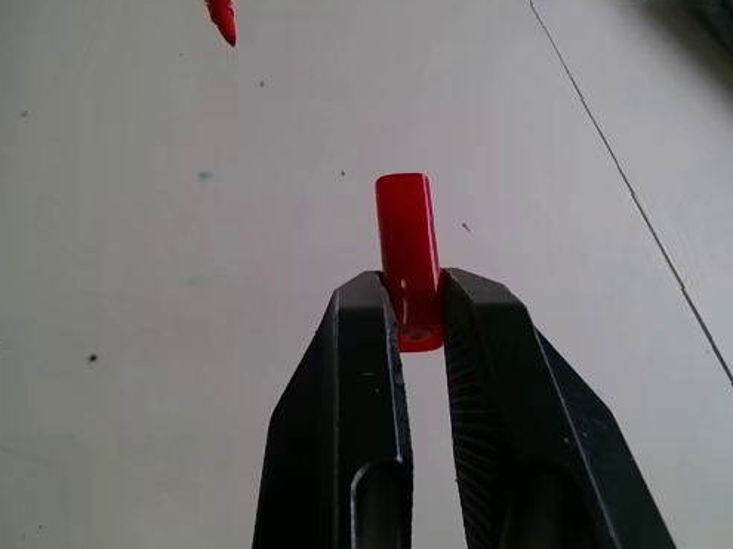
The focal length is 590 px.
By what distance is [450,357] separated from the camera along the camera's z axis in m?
0.087

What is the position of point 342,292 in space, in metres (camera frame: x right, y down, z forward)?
(-0.004, 0.003, 0.086)

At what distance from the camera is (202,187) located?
7.15 inches

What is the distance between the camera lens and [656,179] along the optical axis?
0.939 feet

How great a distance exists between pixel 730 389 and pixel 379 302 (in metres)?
0.209

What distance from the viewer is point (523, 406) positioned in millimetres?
66

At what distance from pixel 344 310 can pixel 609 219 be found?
20.9 cm

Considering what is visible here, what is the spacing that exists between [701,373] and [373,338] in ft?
0.673

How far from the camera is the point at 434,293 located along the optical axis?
98 mm

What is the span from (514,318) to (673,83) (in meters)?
0.324

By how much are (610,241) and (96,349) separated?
0.202 metres

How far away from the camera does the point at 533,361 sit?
0.071 meters

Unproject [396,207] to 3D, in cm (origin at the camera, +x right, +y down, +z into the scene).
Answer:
(0.5, -1.2, 10.2)

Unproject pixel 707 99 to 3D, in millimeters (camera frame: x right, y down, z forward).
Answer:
(194, -100, 343)

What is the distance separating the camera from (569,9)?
0.333 metres

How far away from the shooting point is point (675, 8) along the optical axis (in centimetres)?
38.9

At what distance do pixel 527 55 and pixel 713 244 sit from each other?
126 mm

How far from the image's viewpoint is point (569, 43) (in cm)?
31.6
